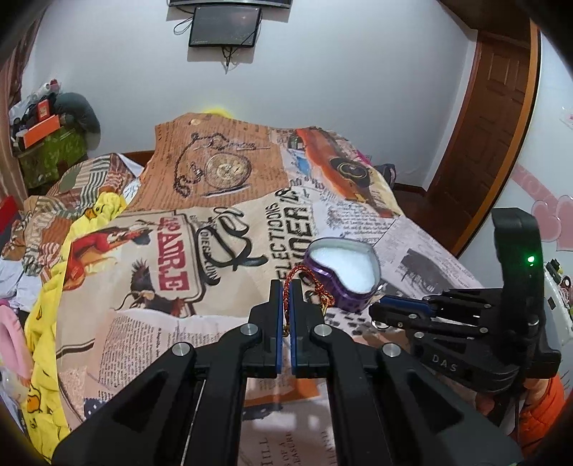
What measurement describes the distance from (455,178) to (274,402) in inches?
88.17

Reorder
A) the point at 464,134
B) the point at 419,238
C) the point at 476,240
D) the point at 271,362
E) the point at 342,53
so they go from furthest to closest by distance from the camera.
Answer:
the point at 464,134, the point at 342,53, the point at 476,240, the point at 419,238, the point at 271,362

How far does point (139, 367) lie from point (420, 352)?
0.229m

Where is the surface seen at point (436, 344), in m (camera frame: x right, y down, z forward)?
(0.094, 0.071, 0.101)

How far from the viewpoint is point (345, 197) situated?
639 mm

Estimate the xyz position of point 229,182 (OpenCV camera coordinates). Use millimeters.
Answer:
(-150, -126, 549)

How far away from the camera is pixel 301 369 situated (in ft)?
0.215

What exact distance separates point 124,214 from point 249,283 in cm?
36.5

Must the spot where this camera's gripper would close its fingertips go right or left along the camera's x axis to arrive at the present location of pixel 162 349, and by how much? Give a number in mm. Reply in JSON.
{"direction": "left", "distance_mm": 116}

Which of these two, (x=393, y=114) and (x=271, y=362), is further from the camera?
(x=393, y=114)

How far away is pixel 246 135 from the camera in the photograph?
635 mm

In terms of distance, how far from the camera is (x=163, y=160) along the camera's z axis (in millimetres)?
538

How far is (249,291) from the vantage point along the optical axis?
23.8 cm

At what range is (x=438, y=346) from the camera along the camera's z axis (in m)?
0.098

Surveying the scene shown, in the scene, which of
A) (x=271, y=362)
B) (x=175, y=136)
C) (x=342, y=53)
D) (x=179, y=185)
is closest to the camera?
(x=271, y=362)

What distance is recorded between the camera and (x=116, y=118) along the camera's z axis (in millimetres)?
1015

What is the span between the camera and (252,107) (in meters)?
1.265

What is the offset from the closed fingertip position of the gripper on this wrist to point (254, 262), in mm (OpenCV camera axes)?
(-41, 4, 141)

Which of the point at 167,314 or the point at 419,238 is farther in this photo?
the point at 419,238

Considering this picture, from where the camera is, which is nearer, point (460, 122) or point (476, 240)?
point (476, 240)

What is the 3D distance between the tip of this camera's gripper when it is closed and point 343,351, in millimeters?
67

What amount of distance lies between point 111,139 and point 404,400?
1.798m

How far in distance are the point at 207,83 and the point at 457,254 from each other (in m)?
1.888

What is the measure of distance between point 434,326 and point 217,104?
1494 millimetres

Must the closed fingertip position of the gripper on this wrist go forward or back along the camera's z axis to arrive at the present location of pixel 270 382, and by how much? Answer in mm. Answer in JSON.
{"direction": "forward", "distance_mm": 21}

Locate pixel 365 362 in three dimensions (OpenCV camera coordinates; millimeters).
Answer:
(28, 47, 64)

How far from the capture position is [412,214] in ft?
5.656
